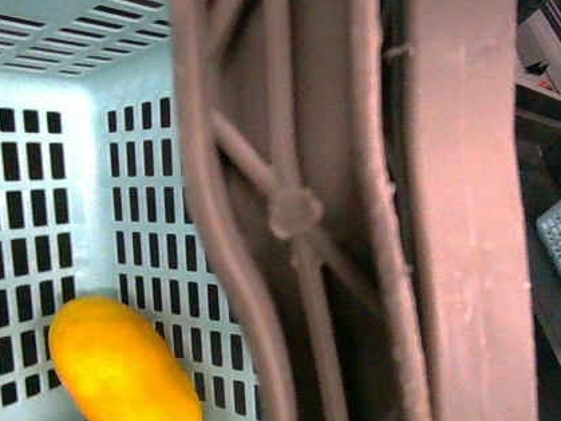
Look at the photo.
the mango @ (125, 384) depth from viewpoint	27.3 cm.
depth margin pixel (97, 224) over pixel (2, 38)	7.8 cm.
pixel (98, 400) range from camera	27.0 cm.
measured depth of pixel (12, 146)	30.8 cm.
